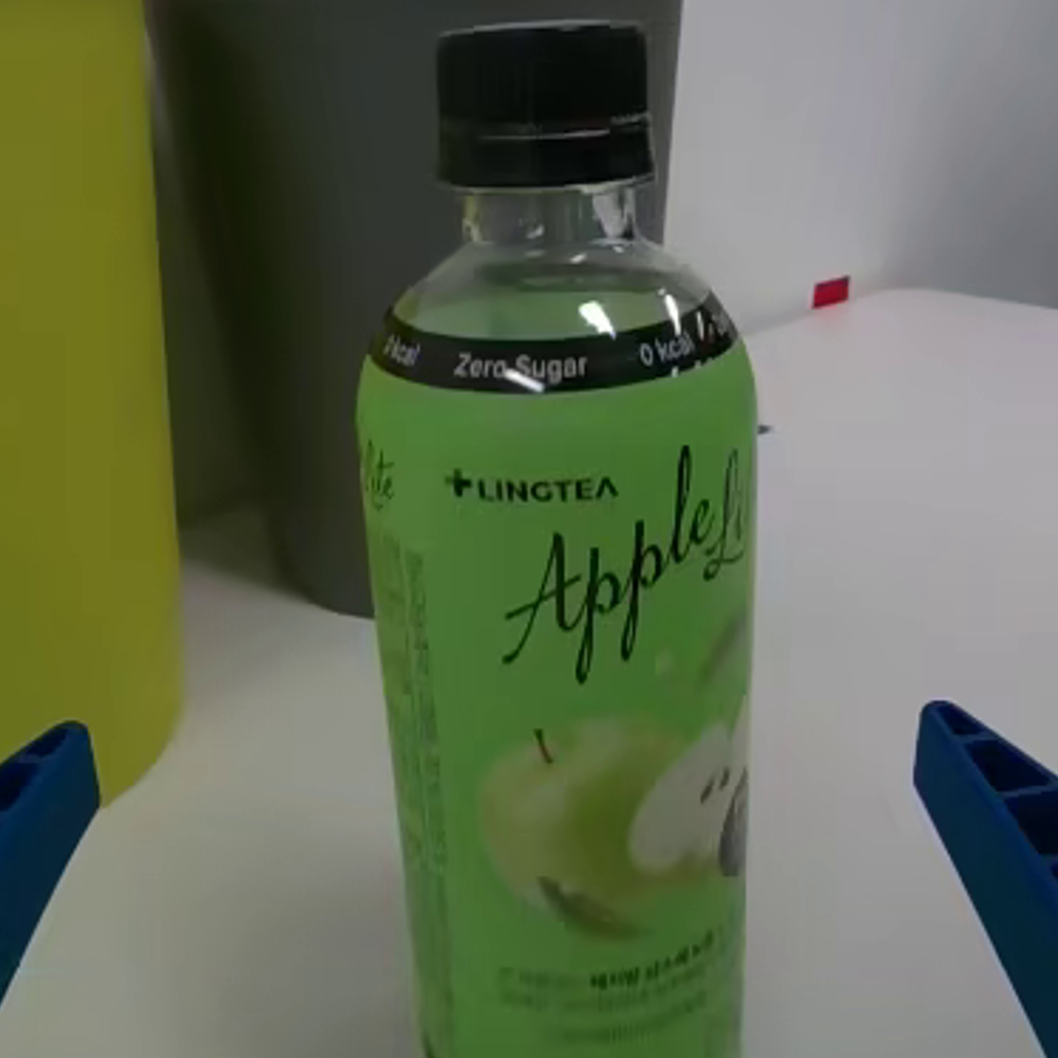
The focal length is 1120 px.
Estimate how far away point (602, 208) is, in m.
0.160
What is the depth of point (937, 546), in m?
0.451
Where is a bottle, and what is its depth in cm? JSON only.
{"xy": [565, 650], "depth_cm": 15.9}
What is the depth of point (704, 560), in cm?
16.1
